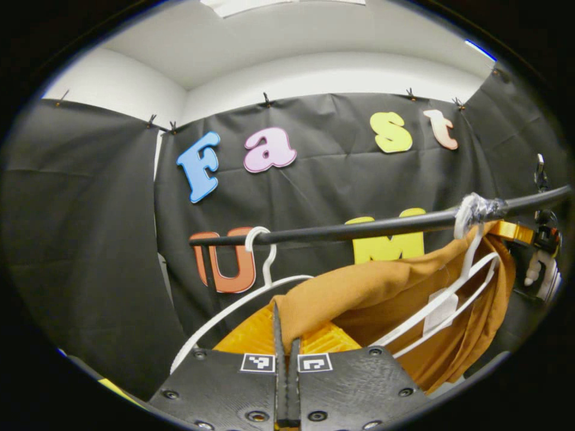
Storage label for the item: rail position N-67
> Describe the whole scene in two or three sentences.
A wide fisheye view shows a dark rail running in front of black cloth hung as a backdrop, with large colourful letters fixed to the cloth. White hangers and a piece of brown fabric are near the rail. Two dark gripper fingers with small black-and-white markers reach in from the bottom.
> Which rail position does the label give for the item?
The label gives rail position N-67.
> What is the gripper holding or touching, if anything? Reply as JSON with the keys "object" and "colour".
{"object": "fabric garment", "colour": "brown"}
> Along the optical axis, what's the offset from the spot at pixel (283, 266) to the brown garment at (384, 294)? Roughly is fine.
-0.53 meters, approximately.
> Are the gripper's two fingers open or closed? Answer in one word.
Closed
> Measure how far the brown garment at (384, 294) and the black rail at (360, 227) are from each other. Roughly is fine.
Around 0.07 meters, point to point.
